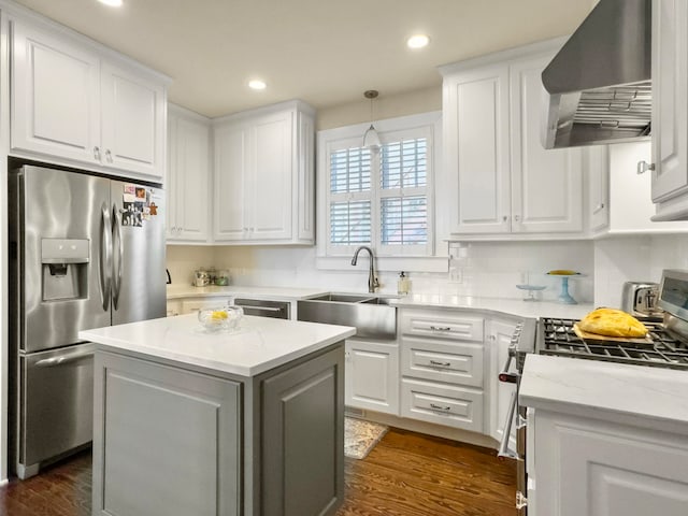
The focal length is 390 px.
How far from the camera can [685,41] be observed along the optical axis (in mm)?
884

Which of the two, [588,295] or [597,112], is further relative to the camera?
[588,295]

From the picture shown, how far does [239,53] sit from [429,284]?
2.21m

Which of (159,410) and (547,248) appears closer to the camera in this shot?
(159,410)

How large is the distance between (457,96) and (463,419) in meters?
2.21

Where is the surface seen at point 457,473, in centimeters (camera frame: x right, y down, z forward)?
(65, 123, 222)

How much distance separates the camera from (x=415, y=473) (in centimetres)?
221

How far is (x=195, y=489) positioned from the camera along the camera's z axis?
1.40 m

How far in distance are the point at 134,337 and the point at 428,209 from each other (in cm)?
233

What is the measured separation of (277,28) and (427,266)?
6.57ft

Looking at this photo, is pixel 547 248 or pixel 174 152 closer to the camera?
pixel 547 248

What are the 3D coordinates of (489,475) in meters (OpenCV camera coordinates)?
(0.83, 1.24, 2.20)

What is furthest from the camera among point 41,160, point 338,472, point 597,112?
point 41,160

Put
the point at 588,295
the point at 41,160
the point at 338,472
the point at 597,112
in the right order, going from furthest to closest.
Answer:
the point at 588,295 > the point at 41,160 > the point at 338,472 > the point at 597,112

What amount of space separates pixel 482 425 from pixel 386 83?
8.50 ft

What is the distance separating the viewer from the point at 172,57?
8.77 ft

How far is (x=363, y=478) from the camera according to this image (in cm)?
215

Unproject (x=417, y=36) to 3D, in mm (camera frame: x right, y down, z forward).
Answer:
(458, -1382, 2412)

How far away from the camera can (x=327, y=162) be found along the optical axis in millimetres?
3611

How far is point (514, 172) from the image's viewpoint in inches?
101

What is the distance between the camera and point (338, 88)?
10.5 ft

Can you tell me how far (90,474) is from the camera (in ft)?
7.23

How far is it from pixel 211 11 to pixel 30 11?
3.20 ft
